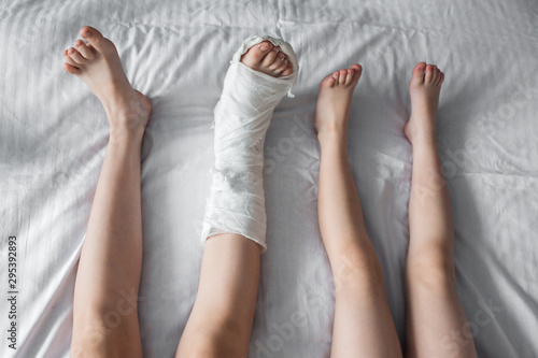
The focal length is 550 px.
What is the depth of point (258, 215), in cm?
68.3
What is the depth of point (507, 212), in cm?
74.9
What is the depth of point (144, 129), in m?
0.76
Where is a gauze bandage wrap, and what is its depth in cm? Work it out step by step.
Location: (243, 146)
Endpoints: (230, 232), (260, 37)
Span in pixels = √((260 - 230)² + (232 - 37)²) = 197 px
Real span ≈ 26.0 cm
Distance from the camera = focal length · real span / span in pixels = 550 · 26.0 / 197 = 72.6 cm
